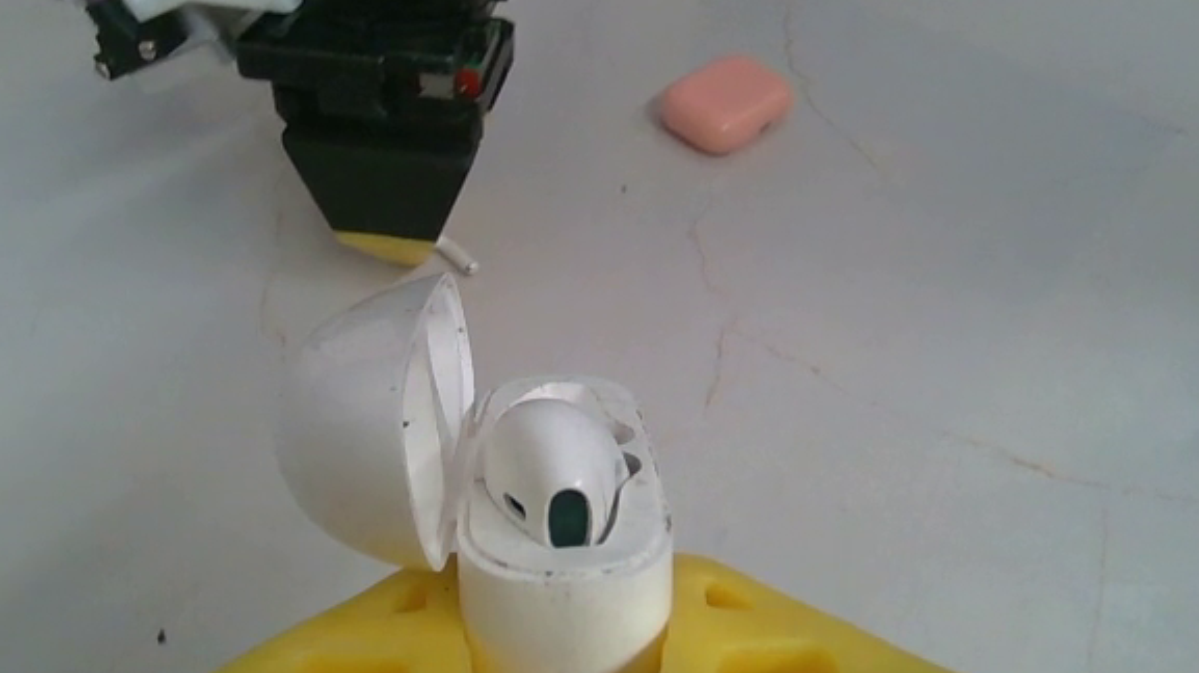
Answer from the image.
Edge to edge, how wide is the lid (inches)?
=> about 0.7 in
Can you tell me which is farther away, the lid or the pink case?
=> the pink case
